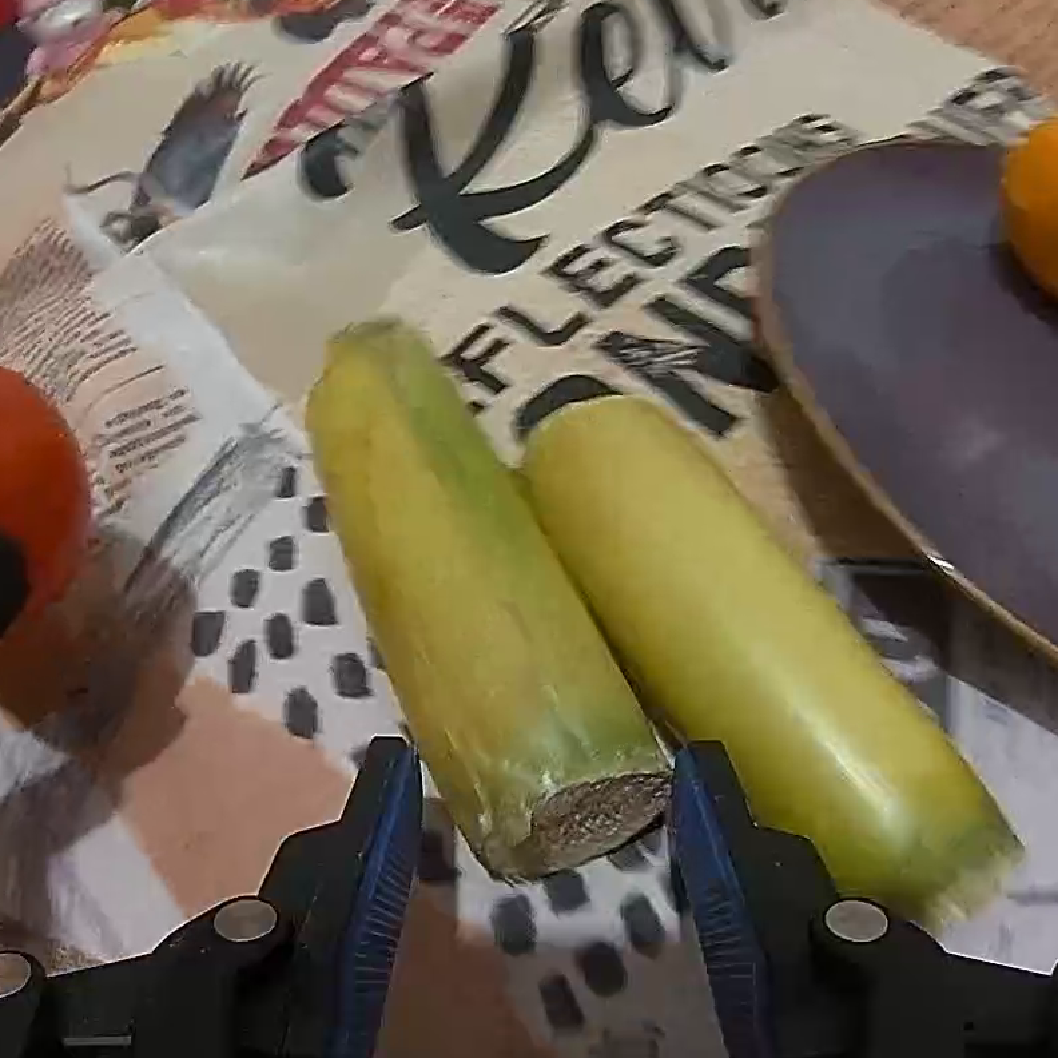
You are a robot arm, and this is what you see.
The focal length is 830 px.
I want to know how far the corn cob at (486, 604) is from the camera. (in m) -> 0.127 meters
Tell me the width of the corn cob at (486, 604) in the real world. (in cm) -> 3.4 centimeters
